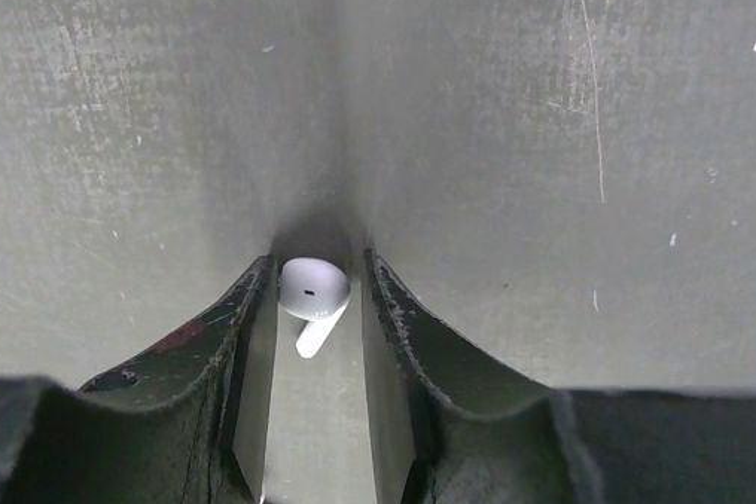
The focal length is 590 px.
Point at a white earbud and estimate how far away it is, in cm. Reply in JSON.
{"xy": [316, 287], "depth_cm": 14.5}
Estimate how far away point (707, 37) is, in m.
0.12
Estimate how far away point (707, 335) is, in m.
0.15
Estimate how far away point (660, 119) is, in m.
0.13
